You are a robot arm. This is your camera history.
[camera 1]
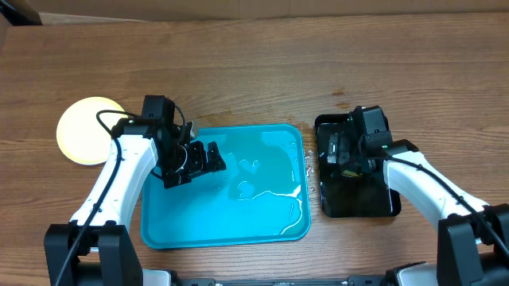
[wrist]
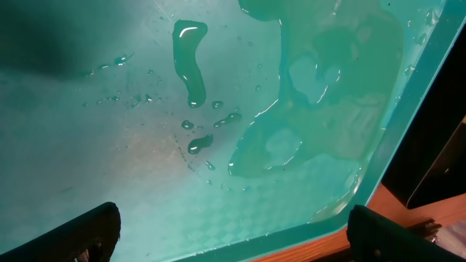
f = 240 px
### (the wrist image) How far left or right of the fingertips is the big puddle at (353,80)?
Right by 4.1 inches.

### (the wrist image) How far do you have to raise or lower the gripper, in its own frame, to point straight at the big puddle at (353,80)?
Up by 0.9 inches.

